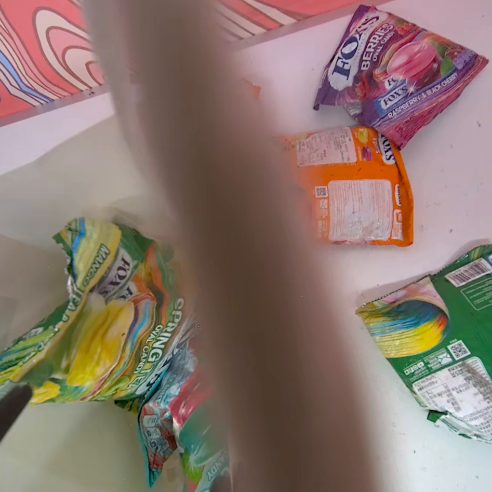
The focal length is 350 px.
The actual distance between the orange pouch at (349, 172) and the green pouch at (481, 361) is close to 20 centimeters.
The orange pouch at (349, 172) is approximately 10 centimeters in width.
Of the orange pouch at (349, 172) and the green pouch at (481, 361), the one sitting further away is the orange pouch.
